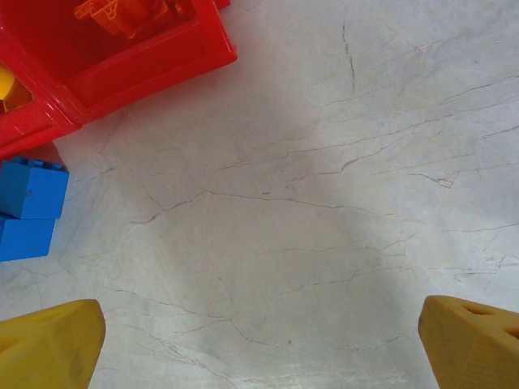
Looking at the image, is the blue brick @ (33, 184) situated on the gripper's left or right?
left

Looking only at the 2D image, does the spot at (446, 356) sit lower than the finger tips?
yes

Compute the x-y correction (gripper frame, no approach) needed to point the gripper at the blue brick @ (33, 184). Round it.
17 centimetres to the left, 2 centimetres down

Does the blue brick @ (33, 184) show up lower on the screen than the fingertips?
no

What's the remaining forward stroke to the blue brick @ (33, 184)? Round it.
14 centimetres

